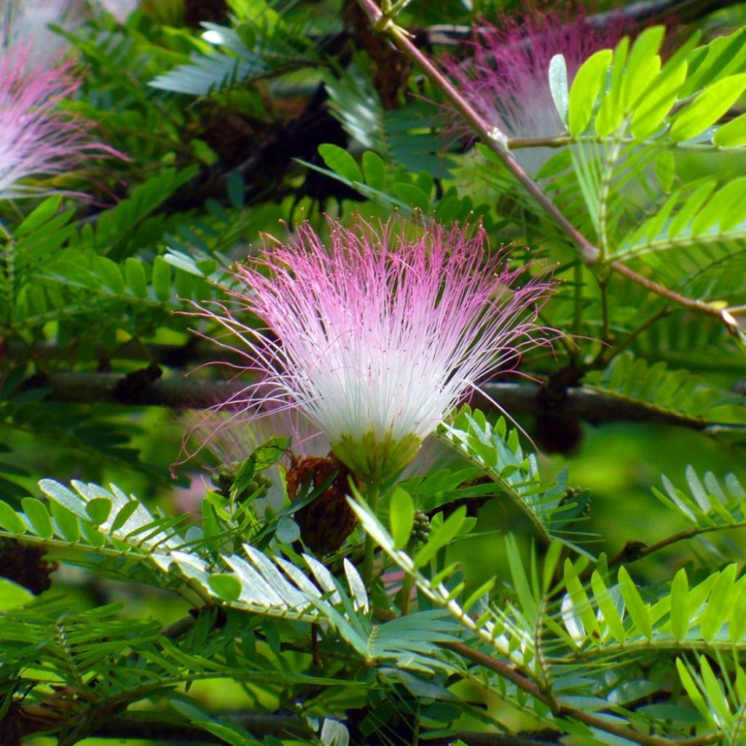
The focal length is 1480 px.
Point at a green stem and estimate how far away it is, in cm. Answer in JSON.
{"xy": [368, 538], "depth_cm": 22.7}
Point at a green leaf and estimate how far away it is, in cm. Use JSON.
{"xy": [613, 93], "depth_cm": 22.9}
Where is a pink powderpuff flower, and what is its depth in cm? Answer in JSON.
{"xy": [379, 331], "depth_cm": 24.4}
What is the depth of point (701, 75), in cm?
25.3
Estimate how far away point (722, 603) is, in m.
0.219
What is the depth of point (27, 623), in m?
0.227
